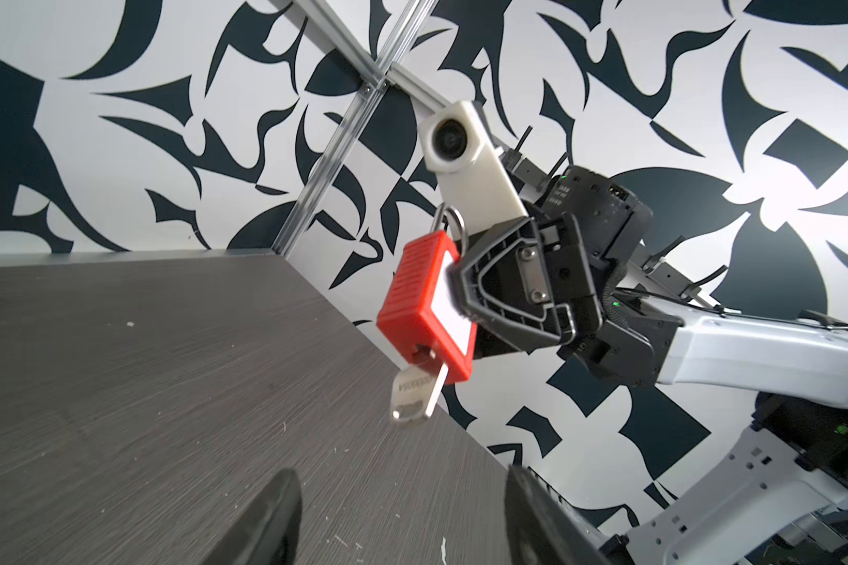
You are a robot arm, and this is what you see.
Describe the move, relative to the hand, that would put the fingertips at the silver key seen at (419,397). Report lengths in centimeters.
Right 0.8 cm / up 0.8 cm / forward 2.6 cm.
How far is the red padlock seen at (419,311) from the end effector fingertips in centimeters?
4.8 cm.
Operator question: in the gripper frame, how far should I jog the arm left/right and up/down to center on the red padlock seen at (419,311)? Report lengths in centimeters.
Right 0.8 cm / up 3.3 cm.
